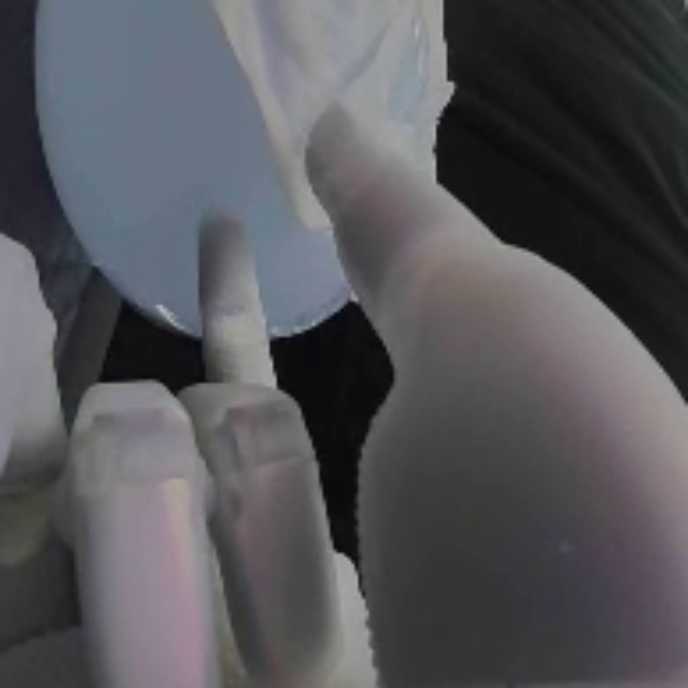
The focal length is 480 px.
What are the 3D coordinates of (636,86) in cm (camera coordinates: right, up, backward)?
(89.2, 62.6, -121.6)

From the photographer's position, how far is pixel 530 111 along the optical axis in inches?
40.49

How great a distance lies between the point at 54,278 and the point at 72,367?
0.096 meters

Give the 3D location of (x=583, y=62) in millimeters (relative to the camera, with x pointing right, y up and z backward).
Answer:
(670, 630, -1150)

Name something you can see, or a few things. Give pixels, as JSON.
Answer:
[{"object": "balloon", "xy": [143, 62]}]

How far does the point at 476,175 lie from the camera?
0.934 meters

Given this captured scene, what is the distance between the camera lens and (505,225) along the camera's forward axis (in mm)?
931

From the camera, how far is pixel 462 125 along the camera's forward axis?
0.950 m

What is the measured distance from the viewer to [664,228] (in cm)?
111.4

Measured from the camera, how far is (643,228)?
1081mm

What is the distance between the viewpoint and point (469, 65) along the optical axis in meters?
0.998

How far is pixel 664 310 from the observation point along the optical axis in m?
1.051
